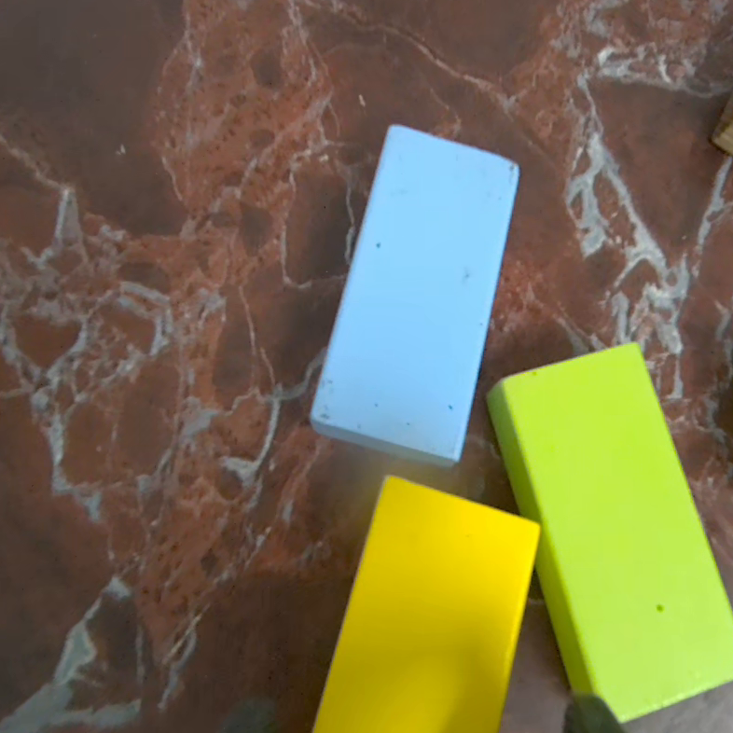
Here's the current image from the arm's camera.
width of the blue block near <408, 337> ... 0.029 m
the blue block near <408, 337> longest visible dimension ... 0.061 m
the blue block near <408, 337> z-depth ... 0.121 m
